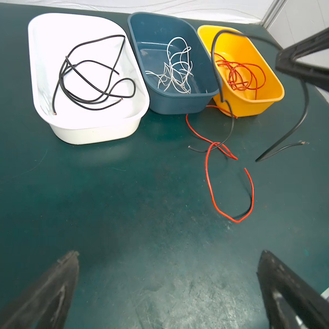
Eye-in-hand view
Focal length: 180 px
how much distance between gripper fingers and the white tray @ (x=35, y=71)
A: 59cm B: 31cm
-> B
